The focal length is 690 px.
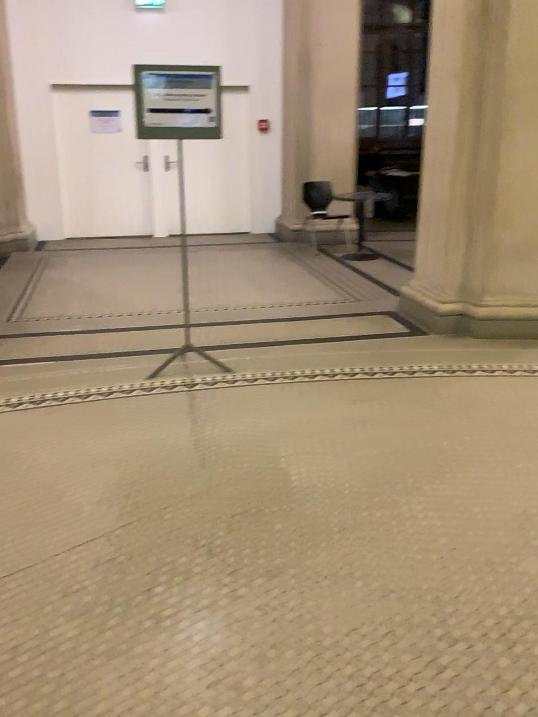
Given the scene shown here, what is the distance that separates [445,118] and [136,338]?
2.66m

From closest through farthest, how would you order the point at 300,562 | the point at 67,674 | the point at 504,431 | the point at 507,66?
the point at 67,674, the point at 300,562, the point at 504,431, the point at 507,66

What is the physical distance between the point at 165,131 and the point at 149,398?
155 cm

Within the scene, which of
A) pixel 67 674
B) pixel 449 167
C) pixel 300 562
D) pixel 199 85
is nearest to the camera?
pixel 67 674

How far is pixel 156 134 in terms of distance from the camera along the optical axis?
3958 millimetres

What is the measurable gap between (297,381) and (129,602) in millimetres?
2122

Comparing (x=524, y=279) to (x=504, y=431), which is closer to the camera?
(x=504, y=431)

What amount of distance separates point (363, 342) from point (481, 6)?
2.36 m

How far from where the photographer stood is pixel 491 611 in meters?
2.24

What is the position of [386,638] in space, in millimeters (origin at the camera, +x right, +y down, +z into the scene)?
(352, 840, 2130)

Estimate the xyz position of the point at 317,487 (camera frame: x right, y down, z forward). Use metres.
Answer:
(0.21, 0.55, 3.01)

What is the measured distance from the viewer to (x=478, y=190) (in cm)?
485

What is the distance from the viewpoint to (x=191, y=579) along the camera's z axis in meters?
2.41

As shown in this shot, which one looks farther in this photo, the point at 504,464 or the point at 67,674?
the point at 504,464

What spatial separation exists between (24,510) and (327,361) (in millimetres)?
2248

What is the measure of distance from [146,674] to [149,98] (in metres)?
3.05

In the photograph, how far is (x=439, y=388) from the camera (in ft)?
13.5

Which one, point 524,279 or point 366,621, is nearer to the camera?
point 366,621

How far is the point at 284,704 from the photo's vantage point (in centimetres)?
190

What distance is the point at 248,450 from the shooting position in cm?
334

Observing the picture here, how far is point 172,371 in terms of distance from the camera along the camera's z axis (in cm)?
436

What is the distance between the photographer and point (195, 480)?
3.07 m

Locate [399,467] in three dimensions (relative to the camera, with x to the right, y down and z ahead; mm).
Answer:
(590, 491, 3176)
